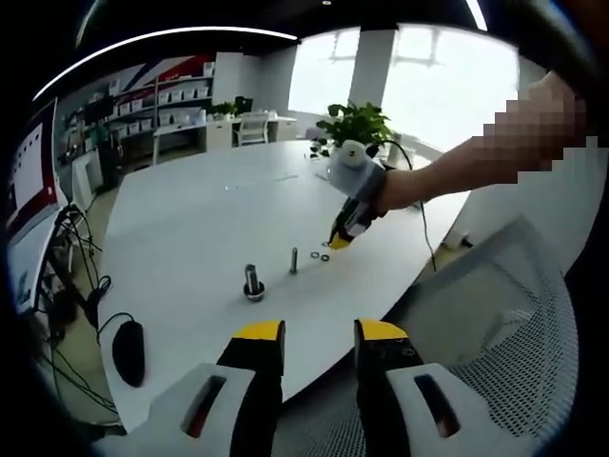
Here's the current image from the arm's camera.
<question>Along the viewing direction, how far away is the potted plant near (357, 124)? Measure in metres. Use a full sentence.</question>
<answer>From the lens, the potted plant near (357, 124) is about 0.901 m away.</answer>
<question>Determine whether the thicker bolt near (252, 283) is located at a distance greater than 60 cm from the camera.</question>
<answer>No</answer>
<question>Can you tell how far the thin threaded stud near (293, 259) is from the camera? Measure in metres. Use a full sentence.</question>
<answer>Looking through the camera, the thin threaded stud near (293, 259) is about 0.378 m away.</answer>
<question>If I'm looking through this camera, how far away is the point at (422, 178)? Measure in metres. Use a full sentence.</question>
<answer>From the lens, the point at (422, 178) is about 0.253 m away.</answer>
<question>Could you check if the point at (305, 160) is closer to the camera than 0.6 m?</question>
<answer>No</answer>
